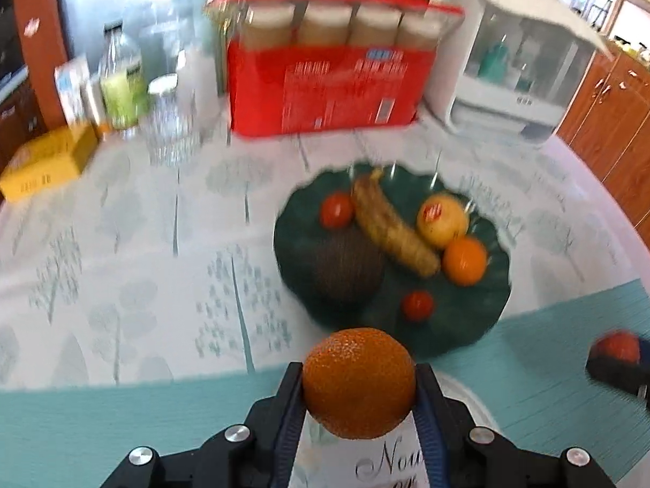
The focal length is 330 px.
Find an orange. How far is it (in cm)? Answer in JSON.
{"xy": [360, 375], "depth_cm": 10.1}
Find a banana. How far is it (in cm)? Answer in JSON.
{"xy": [378, 217], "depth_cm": 31.0}
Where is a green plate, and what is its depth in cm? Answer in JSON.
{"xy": [464, 311], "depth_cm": 30.4}
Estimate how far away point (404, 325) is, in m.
0.29
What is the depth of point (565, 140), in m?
1.69
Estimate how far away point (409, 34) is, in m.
0.33
